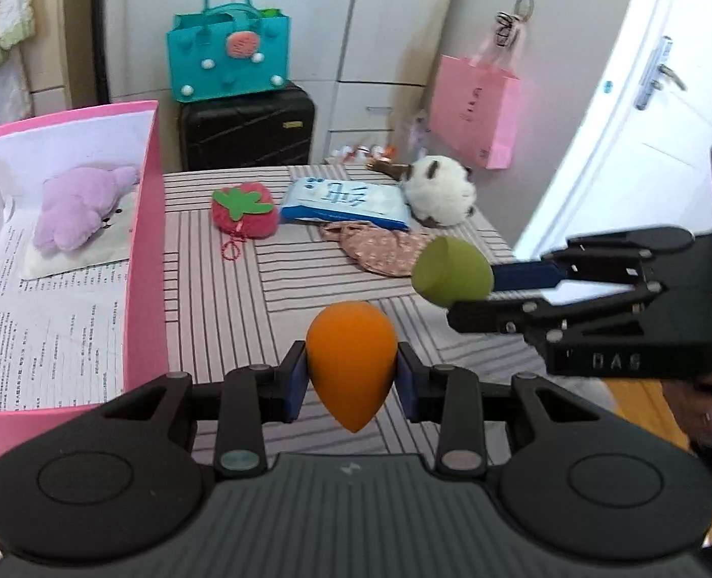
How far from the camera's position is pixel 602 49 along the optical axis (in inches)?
21.64

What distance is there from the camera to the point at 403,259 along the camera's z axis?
32.6cm

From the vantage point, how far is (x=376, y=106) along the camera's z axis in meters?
1.155

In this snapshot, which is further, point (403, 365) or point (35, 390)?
point (35, 390)

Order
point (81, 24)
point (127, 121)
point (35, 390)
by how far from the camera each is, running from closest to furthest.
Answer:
point (35, 390) → point (127, 121) → point (81, 24)

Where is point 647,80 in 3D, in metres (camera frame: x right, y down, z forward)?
(0.683, -0.465, 0.577)

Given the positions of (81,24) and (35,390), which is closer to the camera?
(35,390)

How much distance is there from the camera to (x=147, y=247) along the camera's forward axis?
208 mm

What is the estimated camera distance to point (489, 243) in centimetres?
39.9

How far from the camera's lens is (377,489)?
5.3 centimetres

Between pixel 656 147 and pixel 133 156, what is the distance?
3.878ft

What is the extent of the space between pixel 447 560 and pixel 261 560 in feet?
0.077

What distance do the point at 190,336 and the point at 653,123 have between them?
3.608 ft

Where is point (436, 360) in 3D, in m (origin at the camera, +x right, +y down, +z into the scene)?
(0.062, 0.055, 0.284)

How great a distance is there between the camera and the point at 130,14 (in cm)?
61.7

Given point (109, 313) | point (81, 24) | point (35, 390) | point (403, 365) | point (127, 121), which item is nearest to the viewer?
point (403, 365)

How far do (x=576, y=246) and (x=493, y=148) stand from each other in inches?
30.03

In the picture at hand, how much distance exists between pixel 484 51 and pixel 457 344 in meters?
0.905

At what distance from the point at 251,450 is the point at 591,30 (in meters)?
0.928

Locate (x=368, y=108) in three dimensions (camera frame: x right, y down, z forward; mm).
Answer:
(44, -596, 1152)

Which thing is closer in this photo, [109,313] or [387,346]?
[387,346]

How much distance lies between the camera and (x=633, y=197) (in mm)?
898

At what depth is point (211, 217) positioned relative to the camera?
1.102 ft
